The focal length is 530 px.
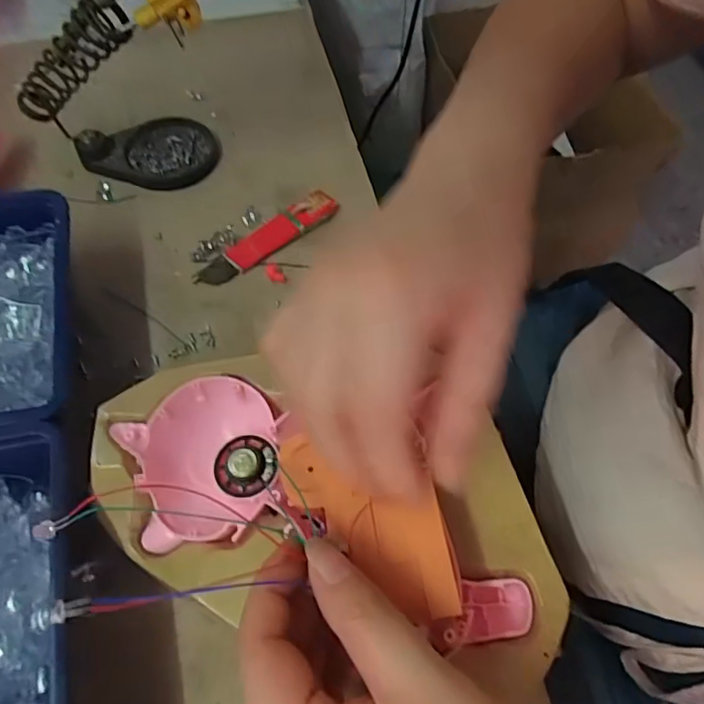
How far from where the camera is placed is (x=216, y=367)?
0.253m

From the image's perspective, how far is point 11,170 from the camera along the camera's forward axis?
37.8 cm

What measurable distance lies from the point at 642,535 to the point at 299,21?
1.602 feet

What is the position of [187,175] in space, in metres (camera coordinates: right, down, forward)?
(-0.116, -0.125, 0.375)

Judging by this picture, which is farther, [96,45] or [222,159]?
[222,159]

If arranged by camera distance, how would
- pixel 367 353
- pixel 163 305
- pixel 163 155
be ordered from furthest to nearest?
pixel 163 155 → pixel 163 305 → pixel 367 353

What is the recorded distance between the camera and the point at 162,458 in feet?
0.794

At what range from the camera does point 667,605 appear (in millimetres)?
255

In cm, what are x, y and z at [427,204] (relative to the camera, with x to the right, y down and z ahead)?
(2.4, -4.8, 17.2)

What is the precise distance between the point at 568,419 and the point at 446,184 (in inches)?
8.37

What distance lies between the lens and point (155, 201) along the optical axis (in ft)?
1.211

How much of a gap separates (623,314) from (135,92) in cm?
37.4

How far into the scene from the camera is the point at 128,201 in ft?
1.209

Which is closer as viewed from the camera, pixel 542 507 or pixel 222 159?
pixel 542 507

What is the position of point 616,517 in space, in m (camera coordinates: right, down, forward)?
(0.137, 0.086, 0.276)

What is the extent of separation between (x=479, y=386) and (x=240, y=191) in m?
0.283

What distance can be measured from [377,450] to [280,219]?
0.240 metres

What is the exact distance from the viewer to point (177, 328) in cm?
31.8

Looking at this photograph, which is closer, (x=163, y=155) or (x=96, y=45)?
(x=96, y=45)

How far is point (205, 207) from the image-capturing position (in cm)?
37.0

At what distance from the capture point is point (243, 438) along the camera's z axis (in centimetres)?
24.6

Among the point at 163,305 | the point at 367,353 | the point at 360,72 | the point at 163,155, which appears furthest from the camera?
the point at 360,72

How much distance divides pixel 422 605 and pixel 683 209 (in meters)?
1.216
